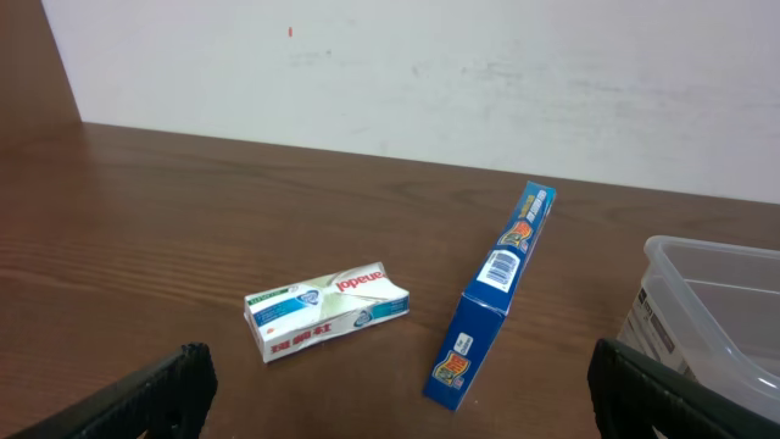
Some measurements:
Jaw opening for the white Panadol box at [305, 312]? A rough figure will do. About 5 centimetres.
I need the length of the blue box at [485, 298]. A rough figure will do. About 18 centimetres.
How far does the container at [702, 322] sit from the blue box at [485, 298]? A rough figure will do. About 12 centimetres.
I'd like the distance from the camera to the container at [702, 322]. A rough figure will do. About 22 centimetres.
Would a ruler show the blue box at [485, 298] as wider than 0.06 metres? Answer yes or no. No.
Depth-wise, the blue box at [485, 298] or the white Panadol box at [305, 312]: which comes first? The blue box.
